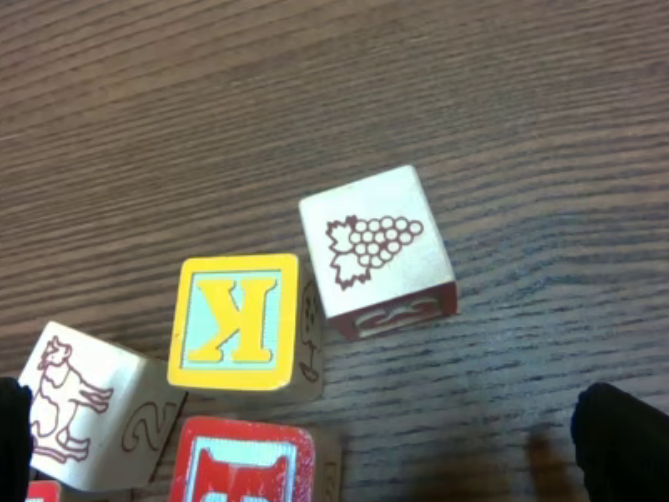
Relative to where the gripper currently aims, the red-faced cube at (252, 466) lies 1 cm left and 2 cm down.
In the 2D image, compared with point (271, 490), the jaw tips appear higher.
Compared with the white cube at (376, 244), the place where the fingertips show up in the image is lower.
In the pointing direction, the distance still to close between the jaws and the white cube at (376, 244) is 4 cm.
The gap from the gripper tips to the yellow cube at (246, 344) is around 3 cm.
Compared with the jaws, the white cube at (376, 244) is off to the right.
